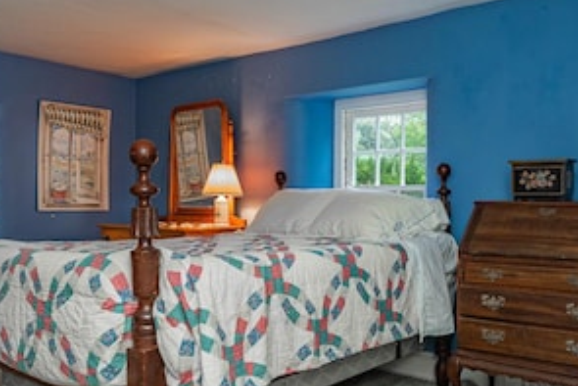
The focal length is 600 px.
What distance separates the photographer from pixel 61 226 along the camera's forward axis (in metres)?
5.14

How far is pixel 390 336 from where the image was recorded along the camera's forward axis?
2.97 meters

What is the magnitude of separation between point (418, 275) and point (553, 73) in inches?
52.4

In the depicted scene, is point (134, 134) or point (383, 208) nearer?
point (383, 208)

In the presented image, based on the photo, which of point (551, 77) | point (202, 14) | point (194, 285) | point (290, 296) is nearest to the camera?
point (194, 285)

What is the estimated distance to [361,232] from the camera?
10.7ft

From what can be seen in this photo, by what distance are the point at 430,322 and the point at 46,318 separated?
74.3 inches

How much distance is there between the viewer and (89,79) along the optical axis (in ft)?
17.5

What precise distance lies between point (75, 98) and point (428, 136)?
3.10 metres

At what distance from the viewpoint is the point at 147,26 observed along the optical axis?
13.2 ft

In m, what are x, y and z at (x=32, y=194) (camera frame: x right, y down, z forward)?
(-2.01, 0.02, 4.96)

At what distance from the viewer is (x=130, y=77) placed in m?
5.63

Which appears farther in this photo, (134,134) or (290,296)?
(134,134)

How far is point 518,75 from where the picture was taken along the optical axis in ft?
10.8

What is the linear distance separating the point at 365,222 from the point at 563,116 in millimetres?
1222

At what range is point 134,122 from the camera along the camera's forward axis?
570cm

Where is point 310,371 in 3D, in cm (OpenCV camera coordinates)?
(11, 82, 274)

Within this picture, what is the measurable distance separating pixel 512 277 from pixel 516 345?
1.00 ft

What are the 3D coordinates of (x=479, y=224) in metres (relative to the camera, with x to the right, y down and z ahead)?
(0.94, 0.15, 2.86)

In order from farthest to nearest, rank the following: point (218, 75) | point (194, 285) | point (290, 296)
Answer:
point (218, 75)
point (290, 296)
point (194, 285)

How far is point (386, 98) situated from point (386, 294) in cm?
171

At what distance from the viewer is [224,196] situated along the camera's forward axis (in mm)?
4669

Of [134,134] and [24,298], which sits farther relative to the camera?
[134,134]
